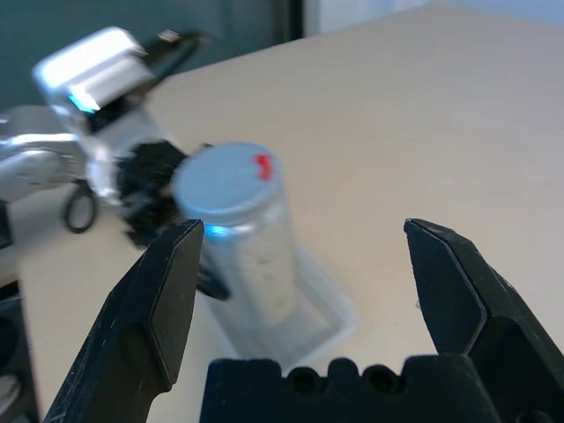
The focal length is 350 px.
Judging from the image, how far is pixel (464, 86) from pixel (103, 274), in cm? Roughly is fine. It's about 63 cm.
What's the depth to pixel (464, 86), in cm? Roughly is fine. Pixel (464, 86) sits about 60 cm away.
39 cm — is pixel (563, 103) closer than that to the camera? Write 1 for yes and 0 for no. 0
which of pixel (44, 276) and pixel (133, 377) does the camera see from farther away The more distant is pixel (44, 276).
Determine the distance from pixel (44, 276) to pixel (540, 77). [cm] Roughly is fine. The distance is about 80 cm.
Which one is farther, camera-wise: pixel (133, 175) or pixel (540, 77)? It would be pixel (540, 77).
How far from pixel (563, 103) is pixel (133, 175), in cm? Roughly is fine. I get 63 cm.
